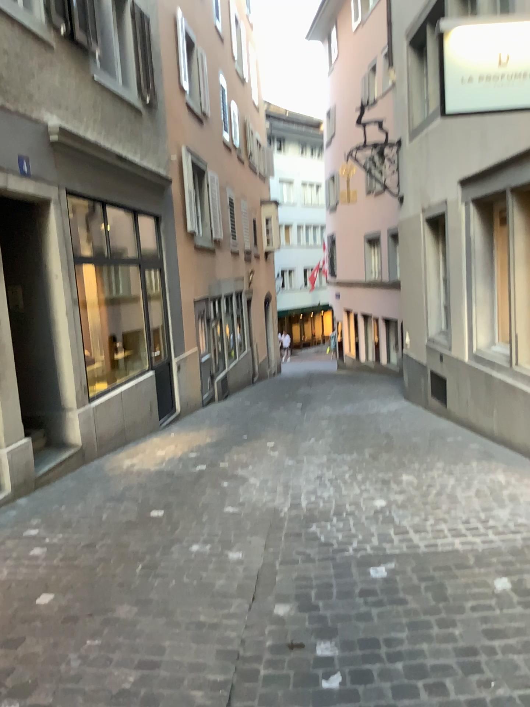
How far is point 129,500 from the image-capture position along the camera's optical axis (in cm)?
436

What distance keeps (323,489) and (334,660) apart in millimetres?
2233

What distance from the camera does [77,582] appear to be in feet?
9.89

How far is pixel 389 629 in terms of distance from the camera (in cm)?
242

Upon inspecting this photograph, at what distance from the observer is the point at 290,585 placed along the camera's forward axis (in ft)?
9.48

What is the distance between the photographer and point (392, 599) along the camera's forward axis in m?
2.66

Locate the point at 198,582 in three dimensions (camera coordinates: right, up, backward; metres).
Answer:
(-0.33, -1.20, -2.96)

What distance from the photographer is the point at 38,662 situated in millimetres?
2297

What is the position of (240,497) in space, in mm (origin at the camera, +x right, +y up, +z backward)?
(-177, -1131, -4367)

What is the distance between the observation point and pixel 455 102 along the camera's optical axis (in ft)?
12.9

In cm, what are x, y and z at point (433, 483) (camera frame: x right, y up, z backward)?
(127, -103, -437)

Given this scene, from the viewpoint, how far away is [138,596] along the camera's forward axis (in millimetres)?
2836

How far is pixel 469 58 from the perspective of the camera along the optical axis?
3.76m

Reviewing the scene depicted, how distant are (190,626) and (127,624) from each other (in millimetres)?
287

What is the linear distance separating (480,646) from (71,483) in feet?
11.9
